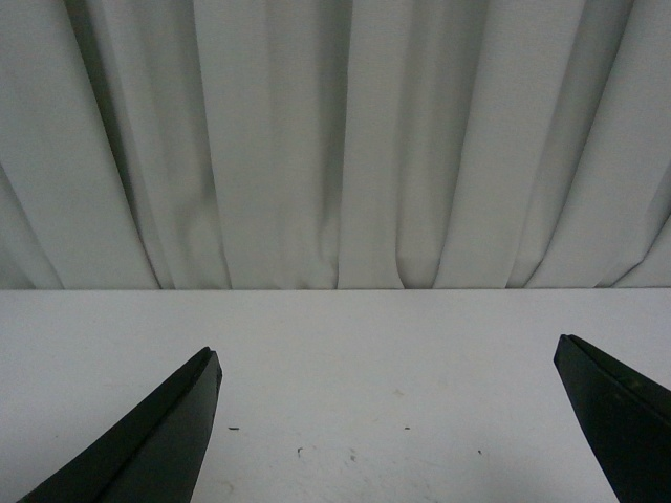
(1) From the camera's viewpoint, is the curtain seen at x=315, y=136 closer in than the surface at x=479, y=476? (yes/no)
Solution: no
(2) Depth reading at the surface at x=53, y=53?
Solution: 39.4 centimetres
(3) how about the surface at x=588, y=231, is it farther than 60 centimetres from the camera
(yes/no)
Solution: no
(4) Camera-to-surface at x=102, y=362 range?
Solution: 46.1 centimetres
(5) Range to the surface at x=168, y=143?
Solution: 44.6 centimetres
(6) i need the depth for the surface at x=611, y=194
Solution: 47.2 centimetres
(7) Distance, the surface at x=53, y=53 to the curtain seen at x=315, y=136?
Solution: 26.0 centimetres
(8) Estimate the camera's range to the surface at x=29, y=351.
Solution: 47.4 centimetres
